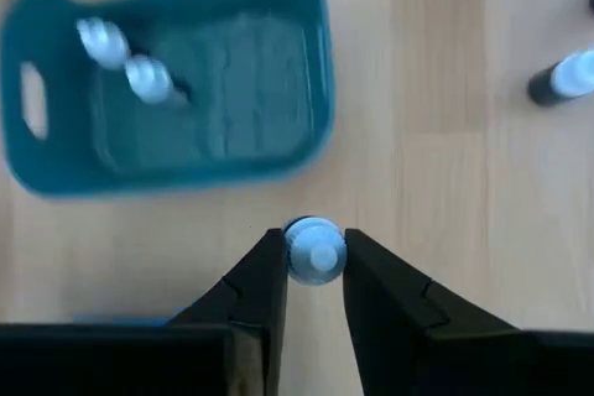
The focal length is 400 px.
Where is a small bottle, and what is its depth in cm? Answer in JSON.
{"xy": [574, 76], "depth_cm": 16.5}
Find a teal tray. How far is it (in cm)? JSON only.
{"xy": [234, 30], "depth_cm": 22.7}
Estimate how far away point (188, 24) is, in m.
0.23
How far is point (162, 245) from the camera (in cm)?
23.6
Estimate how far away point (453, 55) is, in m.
0.21
